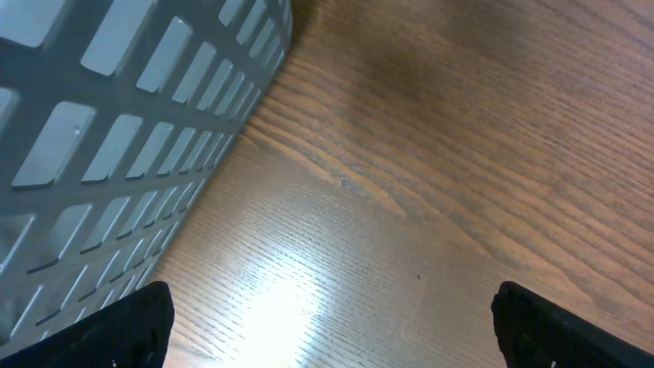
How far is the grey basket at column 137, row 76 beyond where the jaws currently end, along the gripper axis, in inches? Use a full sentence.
The forward distance from the fingertips along the approach axis to the grey basket at column 137, row 76 is 1.5 in.
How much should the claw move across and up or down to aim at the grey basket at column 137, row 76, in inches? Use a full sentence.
To aim the arm at the grey basket at column 137, row 76, jog it 2.4 in left and 2.3 in up.
